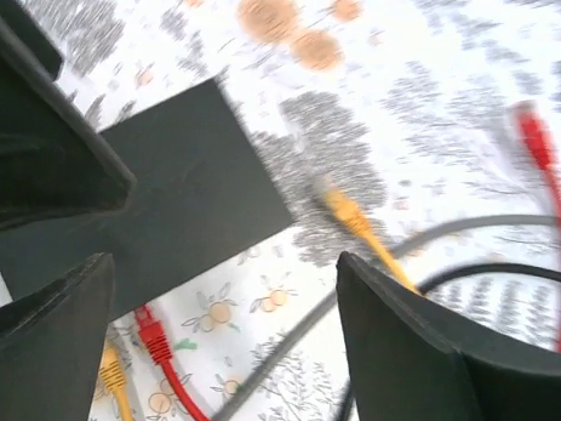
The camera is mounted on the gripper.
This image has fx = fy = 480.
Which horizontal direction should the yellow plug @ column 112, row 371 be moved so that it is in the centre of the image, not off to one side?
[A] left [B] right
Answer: [B] right
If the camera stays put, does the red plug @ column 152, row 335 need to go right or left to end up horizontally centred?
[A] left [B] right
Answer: [B] right
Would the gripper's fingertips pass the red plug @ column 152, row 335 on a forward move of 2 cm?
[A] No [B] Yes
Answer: [A] No
